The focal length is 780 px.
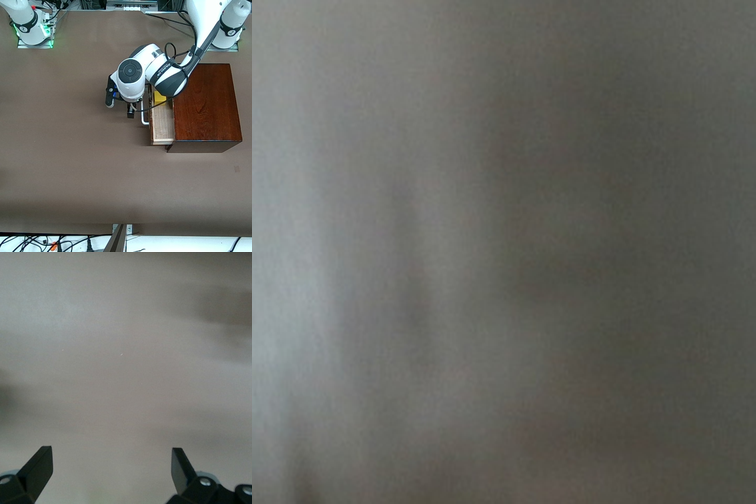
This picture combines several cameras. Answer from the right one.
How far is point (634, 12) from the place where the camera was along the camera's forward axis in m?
0.28

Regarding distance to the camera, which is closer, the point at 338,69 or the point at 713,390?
the point at 338,69

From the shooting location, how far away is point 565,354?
11.49 inches

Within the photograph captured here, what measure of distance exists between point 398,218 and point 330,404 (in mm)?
72

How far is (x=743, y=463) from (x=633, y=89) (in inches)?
6.05

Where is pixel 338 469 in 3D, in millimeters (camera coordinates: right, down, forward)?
(-61, 80, 286)

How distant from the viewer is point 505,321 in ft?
0.95

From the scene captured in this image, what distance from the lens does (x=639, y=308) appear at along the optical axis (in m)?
0.29

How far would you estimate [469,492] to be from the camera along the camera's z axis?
0.29 m

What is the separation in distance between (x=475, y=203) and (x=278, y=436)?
11.1 centimetres

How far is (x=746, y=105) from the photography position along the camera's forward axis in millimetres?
291

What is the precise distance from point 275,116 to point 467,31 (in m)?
0.07

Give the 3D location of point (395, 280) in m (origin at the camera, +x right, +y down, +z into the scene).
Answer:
(-0.039, 0.011, 0.282)

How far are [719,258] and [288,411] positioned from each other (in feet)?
0.56

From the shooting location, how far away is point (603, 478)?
0.30m

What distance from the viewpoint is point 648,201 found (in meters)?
0.29

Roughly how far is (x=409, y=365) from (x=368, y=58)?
0.360ft

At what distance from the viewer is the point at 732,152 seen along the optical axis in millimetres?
292

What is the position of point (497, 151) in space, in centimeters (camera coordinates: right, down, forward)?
(-0.2, -3.6, 28.2)

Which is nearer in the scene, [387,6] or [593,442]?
[387,6]

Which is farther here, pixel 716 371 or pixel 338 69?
pixel 716 371
